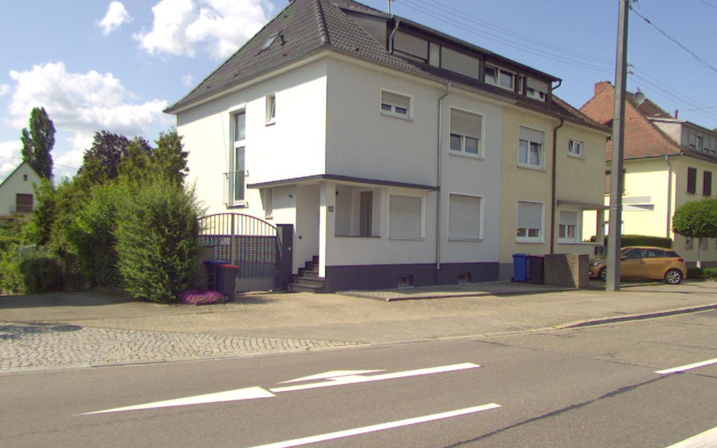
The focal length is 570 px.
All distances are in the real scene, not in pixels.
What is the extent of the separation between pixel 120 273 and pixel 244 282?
3.85 meters

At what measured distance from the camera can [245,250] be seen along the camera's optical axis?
1641 centimetres

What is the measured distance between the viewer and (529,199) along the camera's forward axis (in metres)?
23.3

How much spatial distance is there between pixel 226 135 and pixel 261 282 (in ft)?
20.3

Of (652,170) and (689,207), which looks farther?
(652,170)

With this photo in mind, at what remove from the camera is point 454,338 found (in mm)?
10000

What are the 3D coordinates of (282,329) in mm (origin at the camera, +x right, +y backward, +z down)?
(-1374, -10030, 1816)

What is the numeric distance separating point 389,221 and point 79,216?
9.35m

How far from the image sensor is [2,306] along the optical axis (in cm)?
1161

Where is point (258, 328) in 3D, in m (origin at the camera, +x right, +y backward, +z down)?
(-1.80, -10.05, 1.81)

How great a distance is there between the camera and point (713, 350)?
899cm

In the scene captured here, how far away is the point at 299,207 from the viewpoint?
56.4 feet

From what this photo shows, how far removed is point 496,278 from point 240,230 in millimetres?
9697

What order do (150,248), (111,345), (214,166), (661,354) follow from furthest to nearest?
(214,166) → (150,248) → (661,354) → (111,345)

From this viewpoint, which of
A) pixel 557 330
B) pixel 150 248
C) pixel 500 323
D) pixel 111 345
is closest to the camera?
pixel 111 345

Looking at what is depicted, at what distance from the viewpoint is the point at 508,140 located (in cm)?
2229

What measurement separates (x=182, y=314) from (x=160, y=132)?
22.6 ft

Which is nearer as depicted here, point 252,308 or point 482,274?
point 252,308

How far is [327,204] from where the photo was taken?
16.1 meters

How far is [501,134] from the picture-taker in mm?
21910

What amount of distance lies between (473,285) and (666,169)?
21.0 m

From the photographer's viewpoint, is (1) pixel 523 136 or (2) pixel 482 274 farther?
(1) pixel 523 136

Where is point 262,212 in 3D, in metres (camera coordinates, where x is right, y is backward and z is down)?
(-3.17, -18.52, -0.36)
